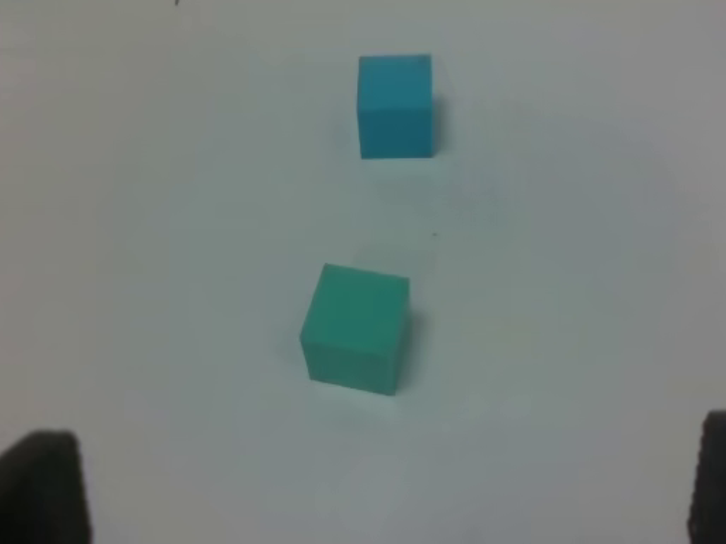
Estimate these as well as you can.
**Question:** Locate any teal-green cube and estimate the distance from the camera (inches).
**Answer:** (353, 328), 14.4 in

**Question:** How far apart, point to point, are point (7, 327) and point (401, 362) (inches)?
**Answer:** 7.6 in

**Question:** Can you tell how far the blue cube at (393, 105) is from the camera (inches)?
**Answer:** 17.7 in

